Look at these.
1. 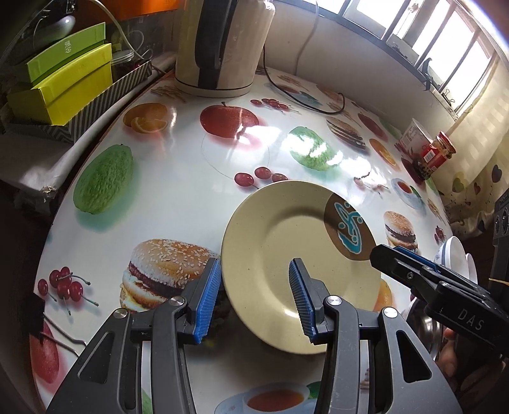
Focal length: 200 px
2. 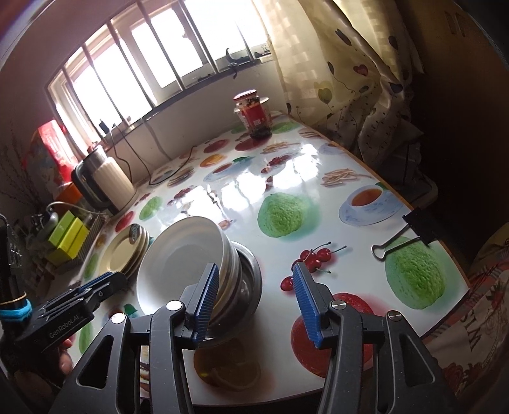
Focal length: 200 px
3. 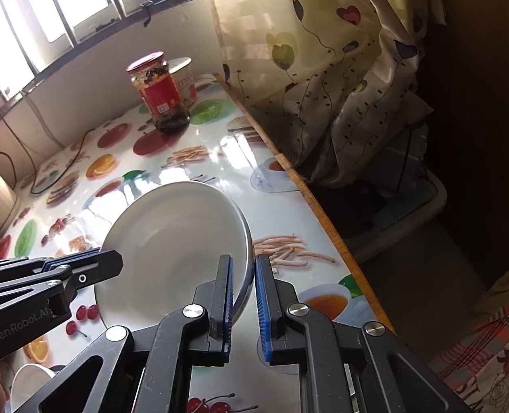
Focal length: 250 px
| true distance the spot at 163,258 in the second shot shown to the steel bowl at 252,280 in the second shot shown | 0.10 m. |
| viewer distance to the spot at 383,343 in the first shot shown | 0.05 m. |
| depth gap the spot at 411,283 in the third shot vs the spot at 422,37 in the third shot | 0.18 m. |
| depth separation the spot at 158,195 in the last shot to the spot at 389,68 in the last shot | 0.18 m. |
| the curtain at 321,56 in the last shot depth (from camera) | 0.38 m. |
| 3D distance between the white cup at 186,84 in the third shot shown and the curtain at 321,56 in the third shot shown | 0.26 m. |
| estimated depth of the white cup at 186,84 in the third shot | 0.41 m. |
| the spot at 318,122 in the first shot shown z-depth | 0.31 m. |
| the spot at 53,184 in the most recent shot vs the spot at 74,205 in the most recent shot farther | The spot at 53,184 in the most recent shot. |
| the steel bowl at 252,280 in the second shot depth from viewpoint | 0.18 m. |
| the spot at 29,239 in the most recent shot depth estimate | 0.31 m. |
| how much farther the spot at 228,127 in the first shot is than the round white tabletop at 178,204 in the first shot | 0.06 m. |
